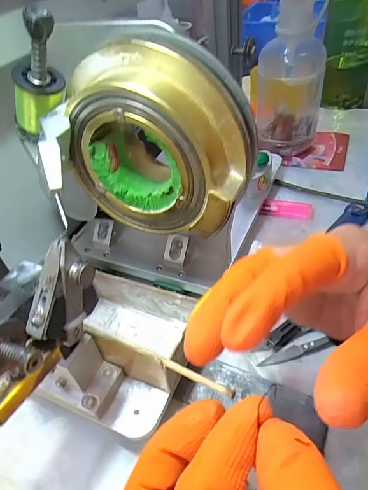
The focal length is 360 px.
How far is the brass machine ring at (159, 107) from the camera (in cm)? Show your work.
Edges: (163, 32), (163, 233)
Real size ~ 11.8 cm
Size in the image = 233 - 32 = 201 px
Depth = focal length * real size / size in the image = 360 * 11.8 / 201 = 21.1 cm
